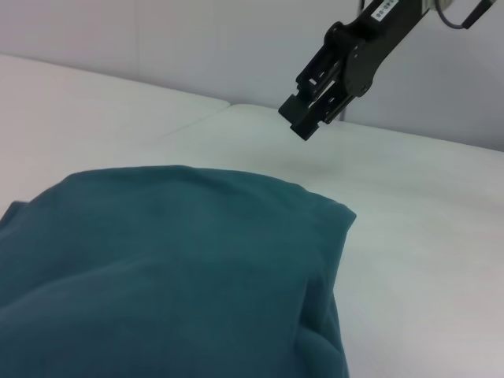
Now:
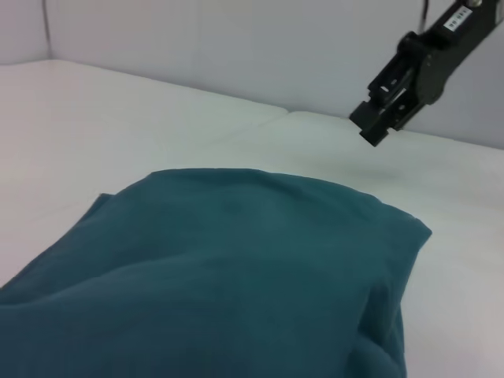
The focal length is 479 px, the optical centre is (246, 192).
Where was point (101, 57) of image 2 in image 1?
[31, 50]
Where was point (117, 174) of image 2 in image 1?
[41, 176]
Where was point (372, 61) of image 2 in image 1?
[308, 53]
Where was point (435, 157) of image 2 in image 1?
[370, 147]
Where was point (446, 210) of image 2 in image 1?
[377, 201]
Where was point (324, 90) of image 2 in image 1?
[262, 82]
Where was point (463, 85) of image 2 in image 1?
[396, 76]
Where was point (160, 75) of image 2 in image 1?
[95, 68]
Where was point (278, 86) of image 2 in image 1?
[217, 78]
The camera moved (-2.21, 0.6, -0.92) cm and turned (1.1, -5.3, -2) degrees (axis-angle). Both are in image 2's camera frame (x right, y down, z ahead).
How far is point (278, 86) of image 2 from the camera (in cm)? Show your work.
Same point in image 1: (217, 78)
Lens distortion: small
Corrected for the turn = (217, 78) rotated by (-1.1, 5.3, 2) degrees = (265, 88)
Shift in x = 265 − 278 = -13 px
Pixels from centre = 265 − 246 = 19 px
Depth = (focal length × move right − pixels from centre × move ahead) ÷ shift = (479 × (-2.21) − 19 × (-0.92)) ÷ (-13) = (-1058.59 − (-17.48)) ÷ (-13) = -1041.11 ÷ (-13) = 80.1 cm
